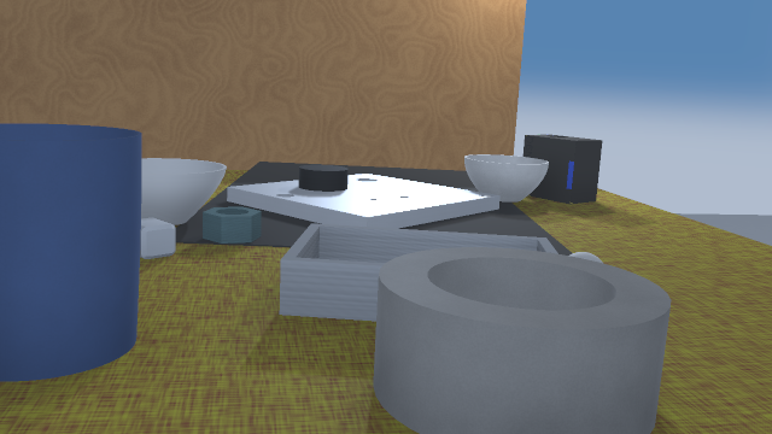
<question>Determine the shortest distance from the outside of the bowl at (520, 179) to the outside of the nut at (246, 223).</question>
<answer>29.3 centimeters.</answer>
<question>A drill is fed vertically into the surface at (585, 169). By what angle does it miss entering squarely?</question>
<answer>90 degrees.</answer>
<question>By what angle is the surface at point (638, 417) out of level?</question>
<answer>90 degrees.</answer>
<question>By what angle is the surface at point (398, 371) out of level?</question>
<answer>90 degrees.</answer>
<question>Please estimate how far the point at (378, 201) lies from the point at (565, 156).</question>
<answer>25.6 centimeters.</answer>
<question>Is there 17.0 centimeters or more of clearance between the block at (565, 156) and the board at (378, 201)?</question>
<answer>No.</answer>
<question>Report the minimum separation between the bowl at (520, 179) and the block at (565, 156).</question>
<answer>0.7 centimeters.</answer>
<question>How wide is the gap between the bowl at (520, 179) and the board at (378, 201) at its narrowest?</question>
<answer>2.4 centimeters.</answer>
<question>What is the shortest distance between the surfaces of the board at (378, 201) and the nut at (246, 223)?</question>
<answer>7.3 centimeters.</answer>
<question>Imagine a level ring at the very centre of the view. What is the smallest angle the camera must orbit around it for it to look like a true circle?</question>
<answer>79 degrees.</answer>
